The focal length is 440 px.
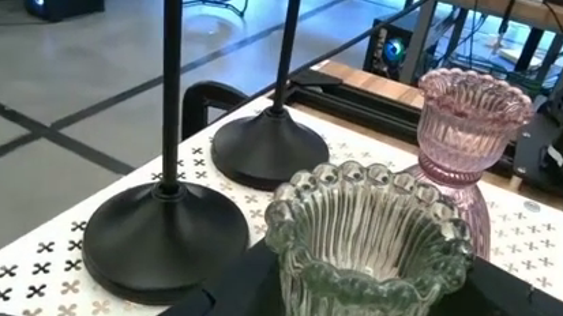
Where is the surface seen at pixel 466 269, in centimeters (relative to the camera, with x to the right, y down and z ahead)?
(3.5, 2.1, 8.0)

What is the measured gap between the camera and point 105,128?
2142 millimetres

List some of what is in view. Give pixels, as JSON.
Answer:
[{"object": "olive-green ribbed holder", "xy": [360, 269]}]

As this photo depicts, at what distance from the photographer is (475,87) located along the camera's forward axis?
0.152m

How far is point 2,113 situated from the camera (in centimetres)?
216.5

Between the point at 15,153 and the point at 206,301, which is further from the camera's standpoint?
the point at 15,153

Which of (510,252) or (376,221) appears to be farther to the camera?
(510,252)

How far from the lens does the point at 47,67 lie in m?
2.618

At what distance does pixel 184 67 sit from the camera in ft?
9.146

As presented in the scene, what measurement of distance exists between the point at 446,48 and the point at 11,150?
232.7 cm

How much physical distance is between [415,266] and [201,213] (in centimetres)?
10.8

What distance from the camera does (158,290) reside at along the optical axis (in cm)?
16.4

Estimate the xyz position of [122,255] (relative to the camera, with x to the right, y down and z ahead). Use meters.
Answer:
(-0.060, 0.037, 0.170)

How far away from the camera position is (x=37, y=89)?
7.848 ft

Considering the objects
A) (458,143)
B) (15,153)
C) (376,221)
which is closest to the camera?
(376,221)

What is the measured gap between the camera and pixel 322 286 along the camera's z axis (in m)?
0.081

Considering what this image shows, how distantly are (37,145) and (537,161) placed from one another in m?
1.992

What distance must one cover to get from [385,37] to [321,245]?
7.805ft
